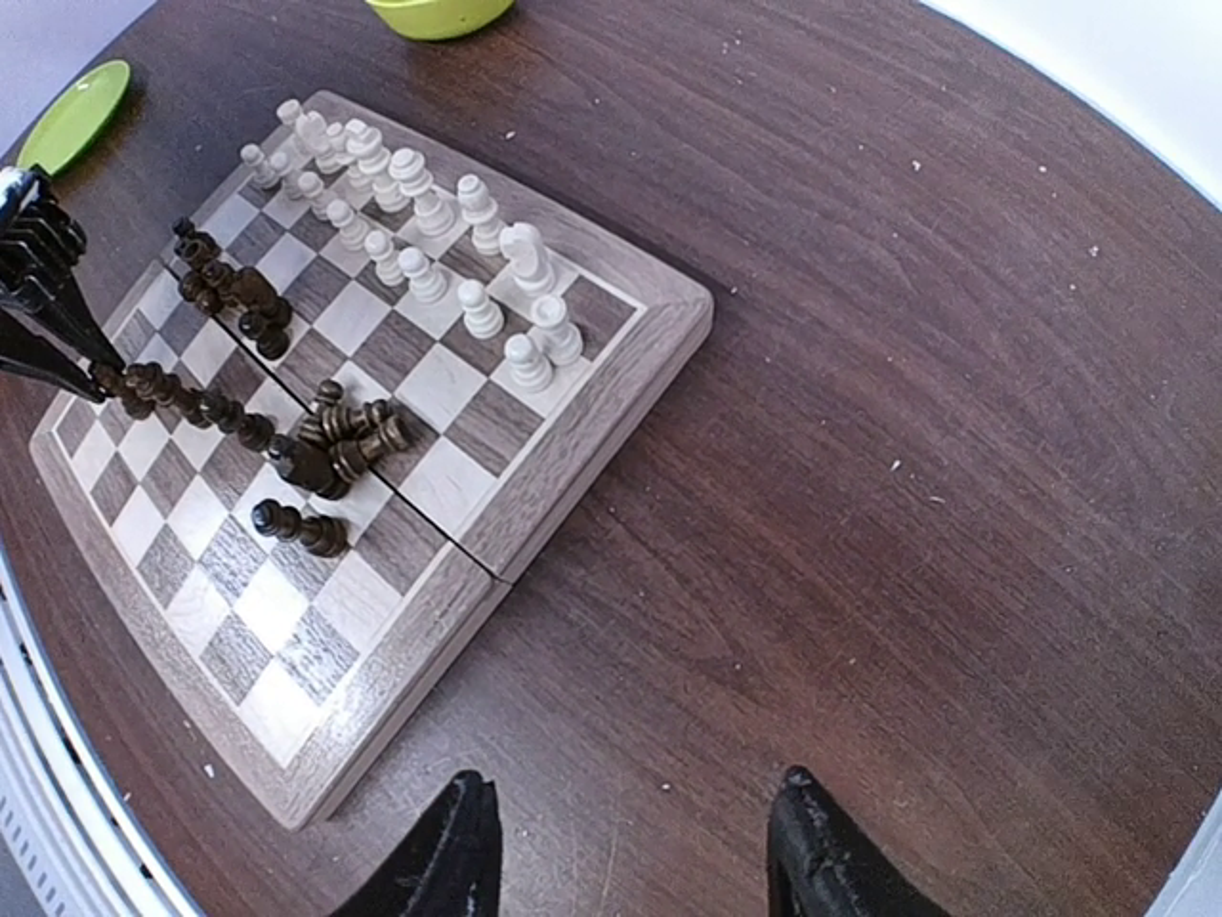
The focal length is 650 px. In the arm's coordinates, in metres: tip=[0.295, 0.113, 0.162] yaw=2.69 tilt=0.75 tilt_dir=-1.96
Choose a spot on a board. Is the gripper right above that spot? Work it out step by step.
Board: at (298, 658)
Going straight down, the gripper lands at: (655, 725)
Gap right in the image ≈ -0.142 m
Gap up in the image ≈ 0.021 m
Image right, in the arm's axes = (cos(yaw), sin(yaw)) = (cos(2.69), sin(2.69)) = (-0.900, 0.436)
Image up, in the arm's axes = (-sin(yaw), cos(yaw)) = (-0.436, -0.900)
Move = gap right * image right + gap up * image up = -0.142 * (-0.900, 0.436) + 0.021 * (-0.436, -0.900) = (0.119, -0.081) m
New position = tip + move = (0.295, 0.113) + (0.119, -0.081) = (0.414, 0.032) m
Distance to move = sqrt(0.119^2 + (-0.081)^2) = 0.144 m
Lined up (within 0.02 m)? 0.144 >= 0.02, so no
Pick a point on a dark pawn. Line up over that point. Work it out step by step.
Dark pawn: at (298, 463)
Going straight down, the gripper lands at: (655, 725)
Gap right in the image ≈ -0.126 m
Gap up in the image ≈ 0.091 m
Image right, in the arm's axes = (cos(yaw), sin(yaw)) = (cos(2.69), sin(2.69)) = (-0.900, 0.436)
Image up, in the arm's axes = (-sin(yaw), cos(yaw)) = (-0.436, -0.900)
Move = gap right * image right + gap up * image up = -0.126 * (-0.900, 0.436) + 0.091 * (-0.436, -0.900) = (0.074, -0.137) m
New position = tip + move = (0.295, 0.113) + (0.074, -0.137) = (0.369, -0.024) m
Distance to move = sqrt(0.074^2 + (-0.137)^2) = 0.156 m
Lined up already (within 0.02 m)? 0.156 >= 0.02, so no
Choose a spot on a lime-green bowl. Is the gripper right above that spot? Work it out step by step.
Lime-green bowl: at (451, 23)
Going straight down, the gripper lands at: (655, 725)
Gap right in the image ≈ -0.112 m
Gap up in the image ≈ 0.387 m
Image right, in the arm's axes = (cos(yaw), sin(yaw)) = (cos(2.69), sin(2.69)) = (-0.900, 0.436)
Image up, in the arm's axes = (-sin(yaw), cos(yaw)) = (-0.436, -0.900)
Move = gap right * image right + gap up * image up = -0.112 * (-0.900, 0.436) + 0.387 * (-0.436, -0.900) = (-0.068, -0.397) m
New position = tip + move = (0.295, 0.113) + (-0.068, -0.397) = (0.227, -0.284) m
Distance to move = sqrt((-0.068)^2 + (-0.397)^2) = 0.403 m
Lined up (within 0.02 m)? 0.403 >= 0.02, so no
